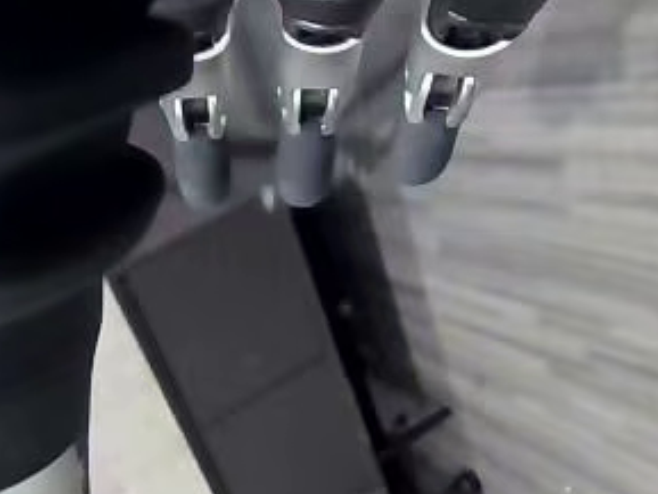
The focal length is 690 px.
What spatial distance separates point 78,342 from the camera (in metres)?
0.078

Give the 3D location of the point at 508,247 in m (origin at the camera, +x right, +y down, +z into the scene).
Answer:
(0.298, 0.004, 1.254)

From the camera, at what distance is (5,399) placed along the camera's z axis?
71 mm

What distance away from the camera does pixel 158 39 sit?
0.068m

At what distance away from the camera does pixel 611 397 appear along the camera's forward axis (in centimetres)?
121.0

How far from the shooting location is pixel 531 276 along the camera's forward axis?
48.48 inches

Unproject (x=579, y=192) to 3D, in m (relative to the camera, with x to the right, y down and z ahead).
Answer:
(0.341, -0.071, 1.055)

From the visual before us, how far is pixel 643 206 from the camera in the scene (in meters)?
0.977

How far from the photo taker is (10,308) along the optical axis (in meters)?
0.064

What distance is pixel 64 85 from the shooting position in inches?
2.30

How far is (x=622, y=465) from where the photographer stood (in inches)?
50.16

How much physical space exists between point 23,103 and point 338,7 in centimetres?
14.1

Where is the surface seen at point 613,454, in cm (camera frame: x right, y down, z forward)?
(48.9, 36.5, 127.5)
